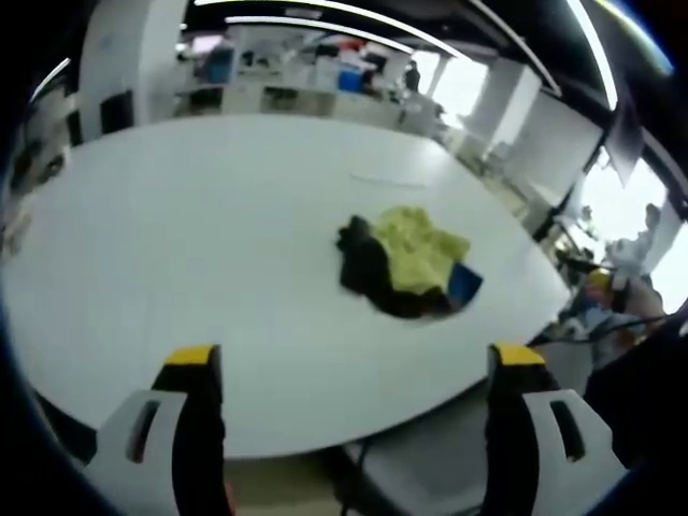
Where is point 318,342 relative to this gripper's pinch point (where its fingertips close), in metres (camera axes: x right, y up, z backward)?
(-0.044, -0.074, -0.170)

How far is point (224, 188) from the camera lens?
0.458 metres

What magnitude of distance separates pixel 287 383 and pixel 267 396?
0.032 meters

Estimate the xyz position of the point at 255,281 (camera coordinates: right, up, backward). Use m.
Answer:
(-0.152, -0.046, -0.331)

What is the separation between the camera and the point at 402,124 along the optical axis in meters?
2.406

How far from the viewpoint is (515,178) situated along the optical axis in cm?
386.7

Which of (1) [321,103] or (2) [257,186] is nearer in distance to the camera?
(2) [257,186]

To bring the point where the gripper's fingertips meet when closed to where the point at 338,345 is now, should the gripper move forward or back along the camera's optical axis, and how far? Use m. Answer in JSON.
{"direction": "forward", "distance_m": 0.174}

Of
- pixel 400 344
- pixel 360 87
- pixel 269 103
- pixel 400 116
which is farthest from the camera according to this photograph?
pixel 269 103

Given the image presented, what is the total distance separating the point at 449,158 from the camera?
3.634 feet

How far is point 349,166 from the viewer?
67.9cm

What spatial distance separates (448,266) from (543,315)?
0.365 meters

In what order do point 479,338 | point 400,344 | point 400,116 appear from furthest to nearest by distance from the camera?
point 400,116, point 479,338, point 400,344

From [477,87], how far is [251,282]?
5.533 meters

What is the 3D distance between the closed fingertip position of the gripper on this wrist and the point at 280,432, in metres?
0.196

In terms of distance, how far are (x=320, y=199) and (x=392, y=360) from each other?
1.237ft

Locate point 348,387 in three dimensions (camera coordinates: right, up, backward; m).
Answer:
(-0.006, -0.176, -0.260)

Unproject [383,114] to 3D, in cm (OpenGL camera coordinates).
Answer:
(34.3, 156.1, -226.4)

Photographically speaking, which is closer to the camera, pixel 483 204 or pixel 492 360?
pixel 492 360

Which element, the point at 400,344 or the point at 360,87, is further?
the point at 360,87

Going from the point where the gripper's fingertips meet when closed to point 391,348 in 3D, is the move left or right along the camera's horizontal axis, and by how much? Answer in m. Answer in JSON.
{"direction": "right", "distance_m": 0.060}

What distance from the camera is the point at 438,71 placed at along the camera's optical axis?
4.217m

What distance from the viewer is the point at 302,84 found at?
6.074 feet

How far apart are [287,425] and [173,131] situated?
1.040m

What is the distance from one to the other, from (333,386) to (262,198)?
39.9 cm

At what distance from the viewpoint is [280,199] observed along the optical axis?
0.482 m

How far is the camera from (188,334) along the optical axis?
0.782 feet
